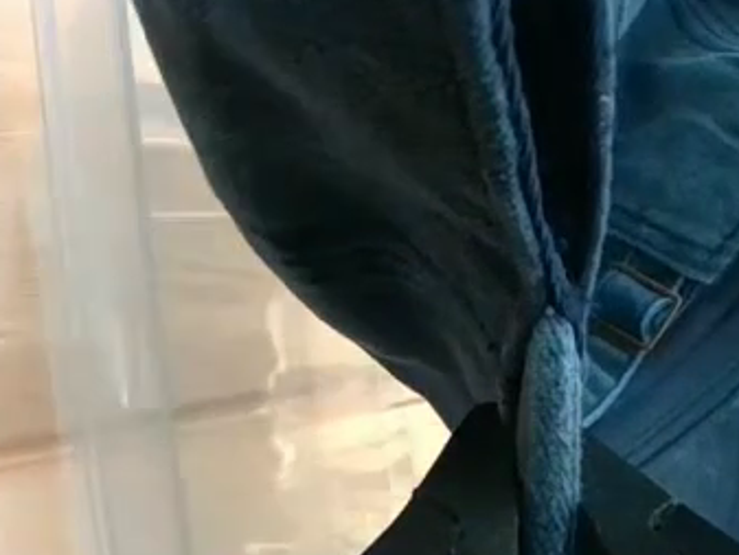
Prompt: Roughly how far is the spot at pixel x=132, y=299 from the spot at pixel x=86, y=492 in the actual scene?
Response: About 6.6 cm.

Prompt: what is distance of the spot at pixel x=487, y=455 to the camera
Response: About 8.5 cm.

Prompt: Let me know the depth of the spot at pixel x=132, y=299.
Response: About 25.9 cm.

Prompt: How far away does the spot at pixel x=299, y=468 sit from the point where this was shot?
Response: About 28.6 cm.

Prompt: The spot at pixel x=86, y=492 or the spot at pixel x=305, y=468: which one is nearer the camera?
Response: The spot at pixel x=86, y=492.

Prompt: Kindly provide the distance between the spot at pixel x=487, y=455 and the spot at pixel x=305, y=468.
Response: About 21.3 cm.

